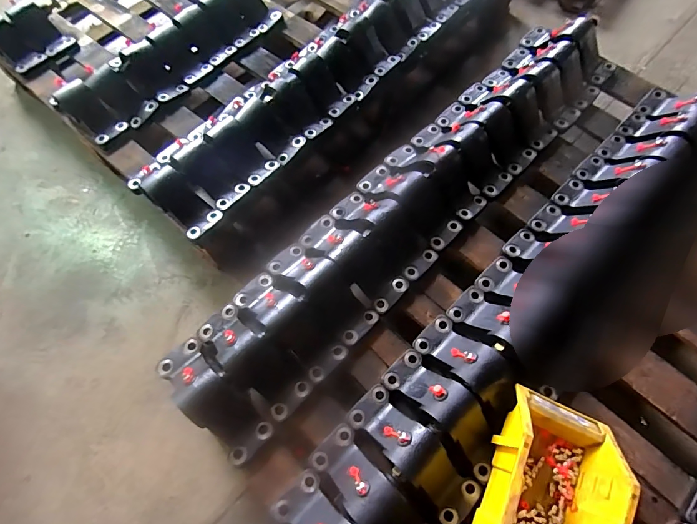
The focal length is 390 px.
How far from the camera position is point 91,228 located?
97.1cm

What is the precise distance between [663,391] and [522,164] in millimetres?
491

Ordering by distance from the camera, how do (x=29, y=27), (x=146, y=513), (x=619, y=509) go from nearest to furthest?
(x=619, y=509)
(x=146, y=513)
(x=29, y=27)

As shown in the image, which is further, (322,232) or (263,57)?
(263,57)

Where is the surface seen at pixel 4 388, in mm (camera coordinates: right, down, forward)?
(-756, 279, 852)

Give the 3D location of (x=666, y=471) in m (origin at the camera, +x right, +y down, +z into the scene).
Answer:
(0.486, 0.320, 0.566)

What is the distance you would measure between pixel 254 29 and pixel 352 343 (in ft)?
2.936

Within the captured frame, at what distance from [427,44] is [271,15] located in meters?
0.424

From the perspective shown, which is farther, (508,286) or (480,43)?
(480,43)

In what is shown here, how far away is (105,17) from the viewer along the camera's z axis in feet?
3.839

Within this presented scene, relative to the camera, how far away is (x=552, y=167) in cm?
84.6

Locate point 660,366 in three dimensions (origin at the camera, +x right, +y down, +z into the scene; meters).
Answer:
(0.530, 0.178, 0.638)

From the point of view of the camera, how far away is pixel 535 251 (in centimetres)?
72.0

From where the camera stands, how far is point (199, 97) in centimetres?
110.8

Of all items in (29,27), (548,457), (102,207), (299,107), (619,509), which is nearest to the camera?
(619,509)

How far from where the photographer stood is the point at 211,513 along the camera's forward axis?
0.685 m

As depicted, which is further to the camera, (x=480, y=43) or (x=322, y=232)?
(x=480, y=43)

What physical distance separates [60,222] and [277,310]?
0.716 meters

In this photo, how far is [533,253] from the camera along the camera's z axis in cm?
71.8

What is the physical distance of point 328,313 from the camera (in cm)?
67.6

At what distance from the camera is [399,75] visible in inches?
39.56

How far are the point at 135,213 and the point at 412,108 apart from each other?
78.2 cm

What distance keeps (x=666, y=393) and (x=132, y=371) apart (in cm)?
98.9
